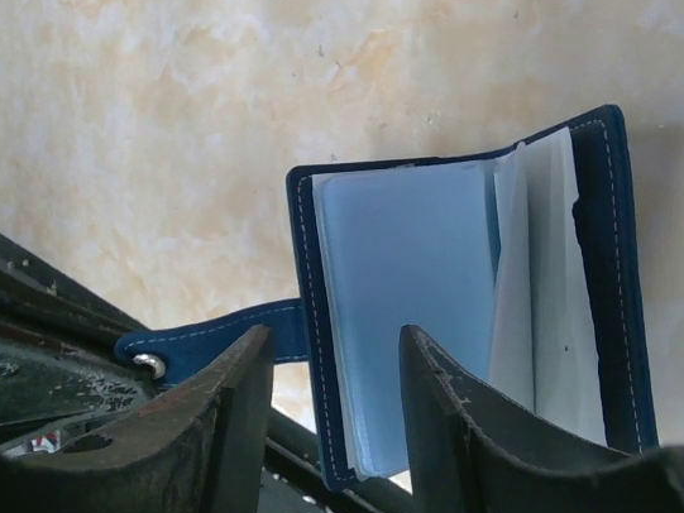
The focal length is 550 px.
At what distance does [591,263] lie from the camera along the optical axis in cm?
15.0

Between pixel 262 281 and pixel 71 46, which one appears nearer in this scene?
pixel 262 281

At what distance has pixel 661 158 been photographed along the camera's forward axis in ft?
0.54

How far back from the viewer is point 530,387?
0.16m

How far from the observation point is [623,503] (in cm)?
3.7

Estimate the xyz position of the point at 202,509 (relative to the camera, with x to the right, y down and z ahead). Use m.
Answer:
(-0.018, 0.034, 0.072)

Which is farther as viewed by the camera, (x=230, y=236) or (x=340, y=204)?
(x=230, y=236)

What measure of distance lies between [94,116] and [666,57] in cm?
33.0

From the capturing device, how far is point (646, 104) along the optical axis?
0.16 meters

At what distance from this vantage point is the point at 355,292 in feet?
0.55

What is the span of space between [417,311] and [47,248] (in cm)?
36.2

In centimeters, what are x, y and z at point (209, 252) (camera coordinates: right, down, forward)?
(-7.3, -0.2, 30.4)

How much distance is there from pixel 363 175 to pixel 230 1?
6.08 inches

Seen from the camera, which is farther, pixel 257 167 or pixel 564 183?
pixel 257 167

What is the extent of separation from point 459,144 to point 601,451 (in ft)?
0.50

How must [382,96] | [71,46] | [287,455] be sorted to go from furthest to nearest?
[71,46] → [287,455] → [382,96]

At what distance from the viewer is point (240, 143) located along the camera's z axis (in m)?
0.28

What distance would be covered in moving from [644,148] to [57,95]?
37.7 cm

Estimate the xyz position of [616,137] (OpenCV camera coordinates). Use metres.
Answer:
(0.071, -0.031, 0.139)

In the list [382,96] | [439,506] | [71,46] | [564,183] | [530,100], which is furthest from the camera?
[71,46]

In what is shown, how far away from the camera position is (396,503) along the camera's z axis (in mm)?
248

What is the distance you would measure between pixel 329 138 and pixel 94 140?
7.97 inches

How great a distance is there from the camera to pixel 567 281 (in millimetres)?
156
